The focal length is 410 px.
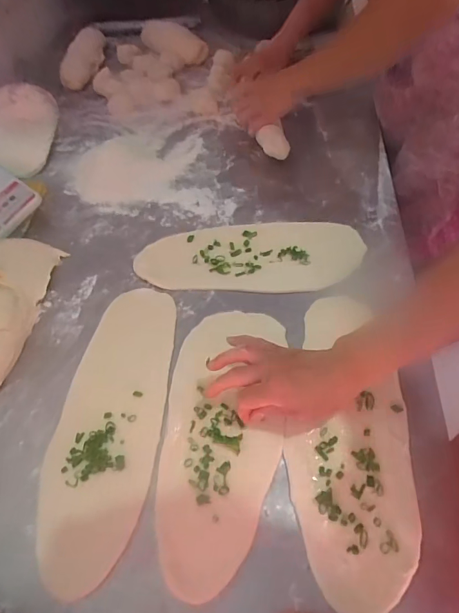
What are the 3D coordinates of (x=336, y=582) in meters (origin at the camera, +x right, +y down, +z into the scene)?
(0.097, 0.249, 0.372)

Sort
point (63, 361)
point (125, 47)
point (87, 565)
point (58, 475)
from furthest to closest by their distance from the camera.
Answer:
1. point (125, 47)
2. point (63, 361)
3. point (58, 475)
4. point (87, 565)

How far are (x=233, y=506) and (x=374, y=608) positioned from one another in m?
0.15

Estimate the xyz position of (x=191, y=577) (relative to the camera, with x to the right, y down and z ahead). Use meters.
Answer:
(-0.035, 0.254, 0.385)

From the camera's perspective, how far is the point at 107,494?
0.43 m

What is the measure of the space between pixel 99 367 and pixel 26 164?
471 mm

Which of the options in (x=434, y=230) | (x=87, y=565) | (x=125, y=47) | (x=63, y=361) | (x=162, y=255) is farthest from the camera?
(x=125, y=47)

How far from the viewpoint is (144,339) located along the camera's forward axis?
0.53 meters

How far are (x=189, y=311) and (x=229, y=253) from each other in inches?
4.20

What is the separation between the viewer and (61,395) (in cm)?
49.6

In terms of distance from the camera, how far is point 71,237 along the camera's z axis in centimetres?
65.0

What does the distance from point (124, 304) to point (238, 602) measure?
1.195 feet

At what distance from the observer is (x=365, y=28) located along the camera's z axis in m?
0.61

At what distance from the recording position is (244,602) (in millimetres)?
374

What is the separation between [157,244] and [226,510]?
37.2cm

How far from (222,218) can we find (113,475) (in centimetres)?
40.0

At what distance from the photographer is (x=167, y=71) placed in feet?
2.78

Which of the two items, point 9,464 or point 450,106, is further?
point 450,106

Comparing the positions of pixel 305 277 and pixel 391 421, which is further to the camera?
pixel 305 277

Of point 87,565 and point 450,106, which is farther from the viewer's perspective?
point 450,106

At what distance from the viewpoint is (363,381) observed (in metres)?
0.40

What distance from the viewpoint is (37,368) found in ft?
1.71

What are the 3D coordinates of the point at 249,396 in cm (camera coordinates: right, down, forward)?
(2.0, 9.0, 41.2)
